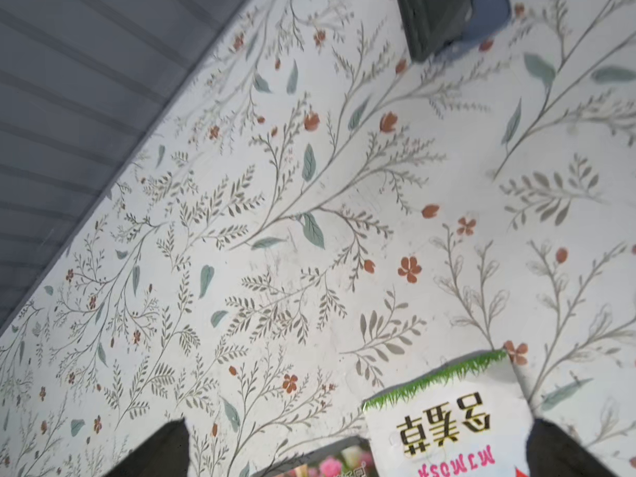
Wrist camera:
Based on this wrist cam shot, is the green-leaved end packet at (469, 476) left of where the TCP is now? -> nope
Tool frame: the green-leaved end packet at (469, 476)'s up/down offset from the tool axis (inches)? Round it. Number only. Count up as positive. -> -5
